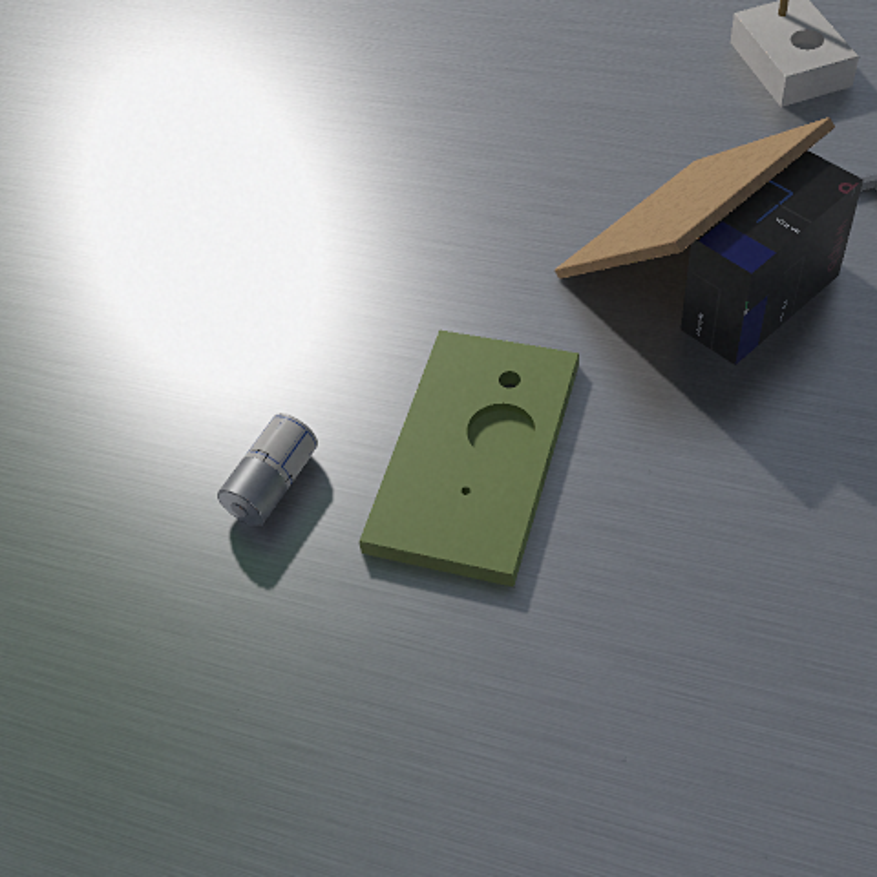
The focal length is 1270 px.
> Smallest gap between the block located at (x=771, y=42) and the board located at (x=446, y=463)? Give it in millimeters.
approx. 225 millimetres
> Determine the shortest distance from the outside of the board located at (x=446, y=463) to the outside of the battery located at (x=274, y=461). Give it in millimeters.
approx. 37 millimetres
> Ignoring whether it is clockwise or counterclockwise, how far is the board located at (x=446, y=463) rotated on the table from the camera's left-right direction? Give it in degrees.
approx. 74 deg
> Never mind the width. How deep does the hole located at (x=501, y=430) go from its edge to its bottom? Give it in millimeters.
approx. 6 millimetres
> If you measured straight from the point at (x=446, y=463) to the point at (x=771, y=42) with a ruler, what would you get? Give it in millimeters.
approx. 340 millimetres
